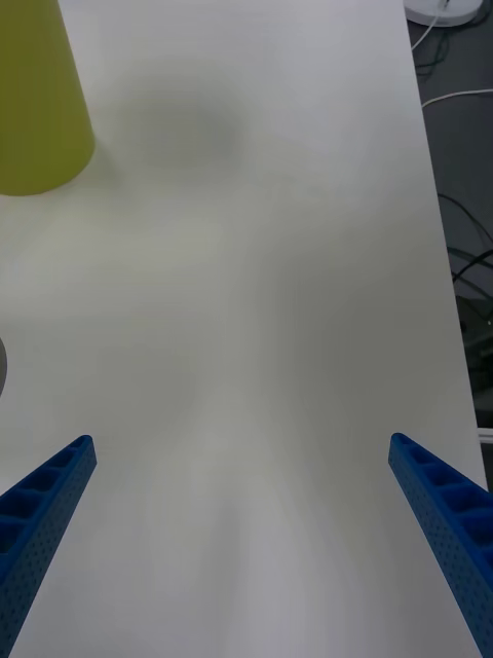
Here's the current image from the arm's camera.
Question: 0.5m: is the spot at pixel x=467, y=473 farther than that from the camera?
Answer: No.

